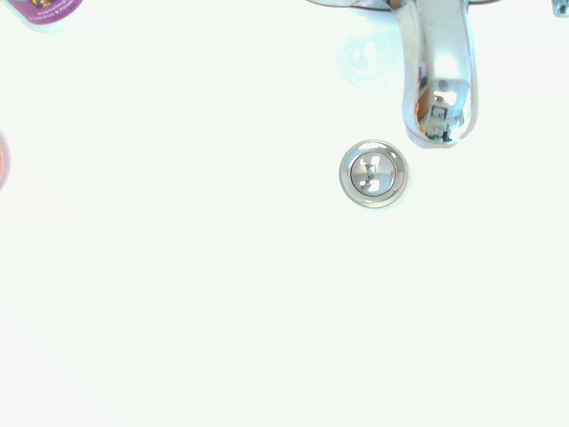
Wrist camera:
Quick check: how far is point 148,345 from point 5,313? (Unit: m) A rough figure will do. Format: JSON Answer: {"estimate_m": 0.12}
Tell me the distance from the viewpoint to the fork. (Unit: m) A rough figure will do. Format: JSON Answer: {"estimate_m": null}
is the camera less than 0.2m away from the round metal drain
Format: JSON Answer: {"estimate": false}
